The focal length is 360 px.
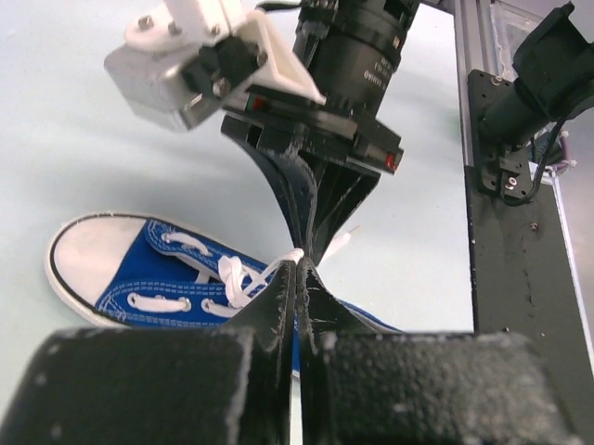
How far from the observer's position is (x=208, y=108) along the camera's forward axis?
0.13 metres

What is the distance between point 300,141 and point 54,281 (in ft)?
0.64

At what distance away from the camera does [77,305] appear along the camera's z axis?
23.7 centimetres

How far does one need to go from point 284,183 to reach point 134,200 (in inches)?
6.52

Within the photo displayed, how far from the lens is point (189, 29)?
4.50 inches

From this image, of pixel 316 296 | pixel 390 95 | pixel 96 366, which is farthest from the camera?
pixel 390 95

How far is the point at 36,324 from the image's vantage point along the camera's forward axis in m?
0.25

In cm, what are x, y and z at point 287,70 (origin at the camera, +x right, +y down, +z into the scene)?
(-0.5, -6.3, 14.7)

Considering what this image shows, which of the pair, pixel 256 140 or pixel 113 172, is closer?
pixel 256 140

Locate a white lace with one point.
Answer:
[243,278]

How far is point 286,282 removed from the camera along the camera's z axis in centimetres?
11.6

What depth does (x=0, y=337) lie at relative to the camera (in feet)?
0.80

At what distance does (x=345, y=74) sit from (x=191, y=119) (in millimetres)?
90

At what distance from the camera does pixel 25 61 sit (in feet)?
1.11

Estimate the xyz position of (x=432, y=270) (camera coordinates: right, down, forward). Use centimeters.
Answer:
(12.8, 4.4, 35.2)

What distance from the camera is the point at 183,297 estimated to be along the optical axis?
232mm

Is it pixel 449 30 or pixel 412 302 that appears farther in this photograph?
pixel 449 30
